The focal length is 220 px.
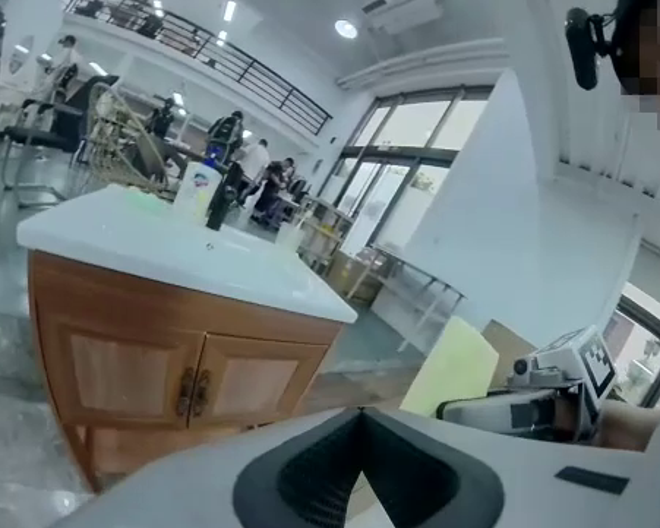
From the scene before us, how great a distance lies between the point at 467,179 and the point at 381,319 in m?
2.134

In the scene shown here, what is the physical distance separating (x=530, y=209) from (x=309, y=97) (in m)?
5.770

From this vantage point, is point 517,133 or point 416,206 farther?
point 416,206

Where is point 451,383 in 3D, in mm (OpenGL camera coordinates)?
(97, -95, -145)

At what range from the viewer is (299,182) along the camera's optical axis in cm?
520.5

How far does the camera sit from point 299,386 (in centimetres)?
50.7

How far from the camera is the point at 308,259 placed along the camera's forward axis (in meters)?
2.789

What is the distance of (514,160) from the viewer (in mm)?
2081

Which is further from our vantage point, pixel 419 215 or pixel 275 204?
pixel 275 204

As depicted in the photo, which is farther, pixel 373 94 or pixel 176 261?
pixel 373 94

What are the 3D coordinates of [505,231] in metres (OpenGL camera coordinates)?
(1.862, 0.408, -1.969)

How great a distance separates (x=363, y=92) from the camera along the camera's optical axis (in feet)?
17.878

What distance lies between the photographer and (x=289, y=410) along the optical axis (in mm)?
521

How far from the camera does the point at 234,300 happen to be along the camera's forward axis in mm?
342

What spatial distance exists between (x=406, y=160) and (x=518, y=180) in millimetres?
2177

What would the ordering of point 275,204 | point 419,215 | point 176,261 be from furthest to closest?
point 275,204
point 419,215
point 176,261

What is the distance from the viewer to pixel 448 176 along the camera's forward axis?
2.757 m

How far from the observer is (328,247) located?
9.331ft

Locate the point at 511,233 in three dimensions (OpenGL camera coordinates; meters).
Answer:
(1.898, 0.391, -1.916)

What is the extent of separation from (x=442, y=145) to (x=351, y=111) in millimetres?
3252

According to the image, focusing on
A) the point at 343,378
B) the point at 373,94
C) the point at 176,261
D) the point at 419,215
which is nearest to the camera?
the point at 176,261

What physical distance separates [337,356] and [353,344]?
289mm

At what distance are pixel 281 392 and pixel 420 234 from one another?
9.044 feet
